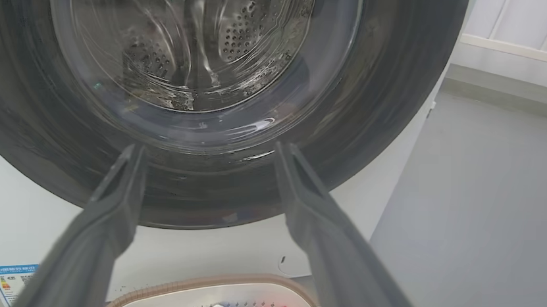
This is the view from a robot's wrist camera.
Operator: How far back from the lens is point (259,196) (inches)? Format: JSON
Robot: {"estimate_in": 15.9}
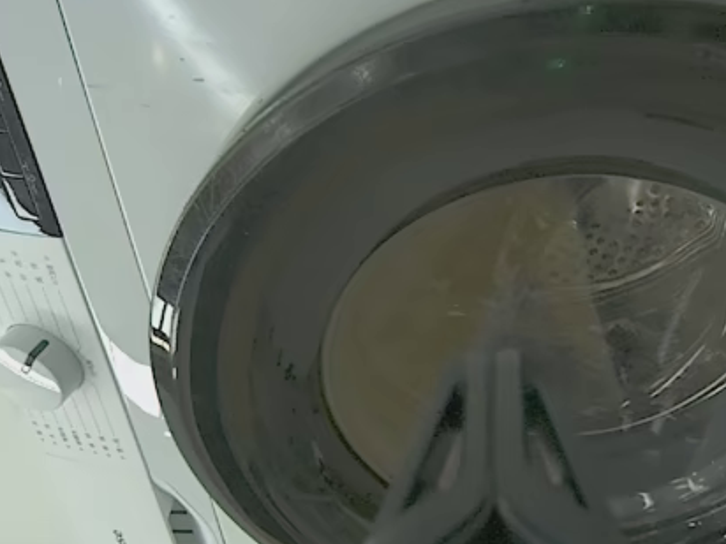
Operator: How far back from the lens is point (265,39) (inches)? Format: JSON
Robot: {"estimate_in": 16.3}
